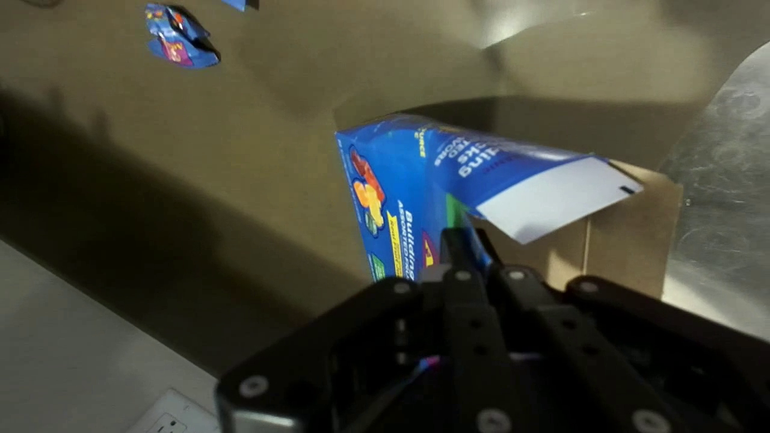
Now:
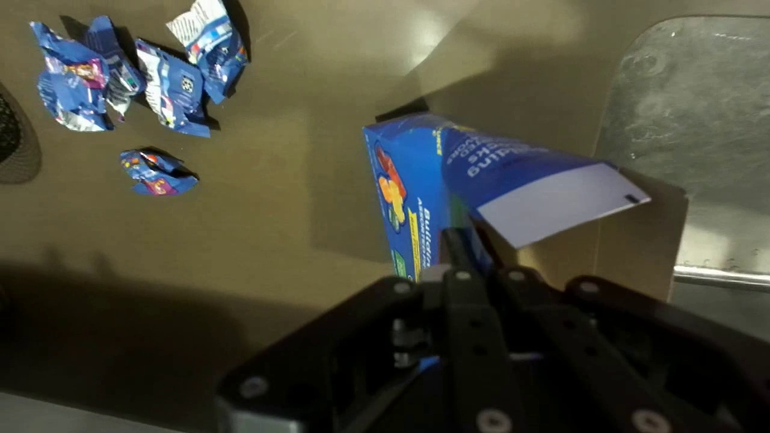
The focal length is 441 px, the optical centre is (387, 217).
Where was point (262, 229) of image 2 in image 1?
[269, 138]
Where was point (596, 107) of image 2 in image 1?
[686, 114]
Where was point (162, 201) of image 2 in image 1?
[174, 70]
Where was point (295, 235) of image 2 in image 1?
[300, 156]
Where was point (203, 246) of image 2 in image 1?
[203, 137]
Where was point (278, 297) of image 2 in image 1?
[263, 218]
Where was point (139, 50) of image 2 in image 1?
out of view
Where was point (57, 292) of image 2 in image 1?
[51, 139]
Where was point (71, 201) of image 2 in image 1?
[86, 44]
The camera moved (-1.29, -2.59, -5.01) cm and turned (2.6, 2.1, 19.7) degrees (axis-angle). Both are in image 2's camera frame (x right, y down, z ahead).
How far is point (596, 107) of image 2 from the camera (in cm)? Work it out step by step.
Same point in image 1: (686, 114)
Lens distortion: small
Corrected for the turn = (686, 114) rotated by (-2.6, -2.1, -19.7) degrees = (613, 48)
Shift in y = 48 - 107 = -59 px
Pixels from centre = 48 - 217 = -169 px
Depth = (focal length * move down - pixels from centre * move ahead) / shift = (441 * (-2.59) - (-169) * (-5.01)) / (-59) = (-1142.19 - 846.69) / (-59) = -1988.88 / (-59) = 33.7 cm
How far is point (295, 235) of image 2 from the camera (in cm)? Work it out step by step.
Same point in image 1: (300, 156)
Lens distortion: small
Corrected for the turn = (300, 156) rotated by (-2.6, -2.1, -19.7) degrees = (272, 211)
Shift in y = 211 - 235 = -24 px
Pixels from centre = 211 - 217 = -6 px
Depth = (focal length * move down - pixels from centre * move ahead) / shift = (441 * (-2.59) - (-6) * (-5.01)) / (-24) = (-1142.19 - 30.06) / (-24) = -1172.25 / (-24) = 48.8 cm
